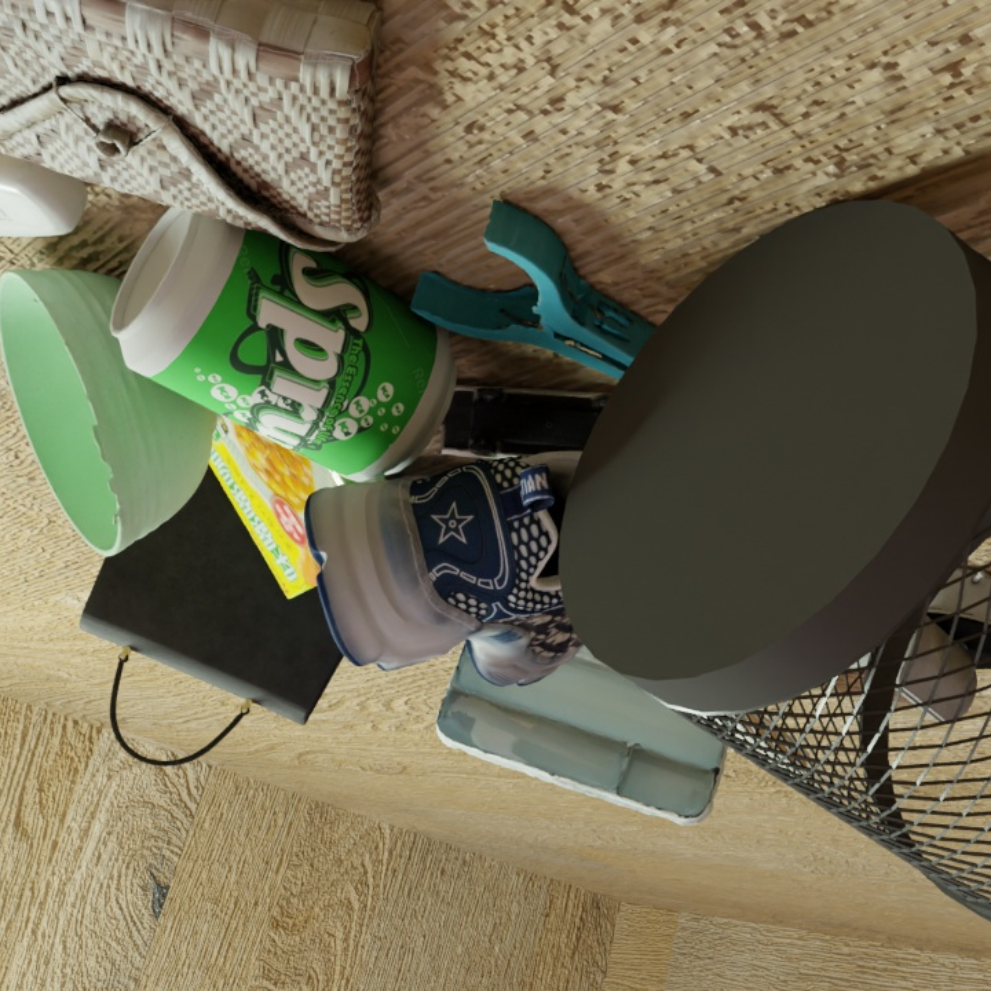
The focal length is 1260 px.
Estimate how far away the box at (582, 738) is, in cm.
86.2
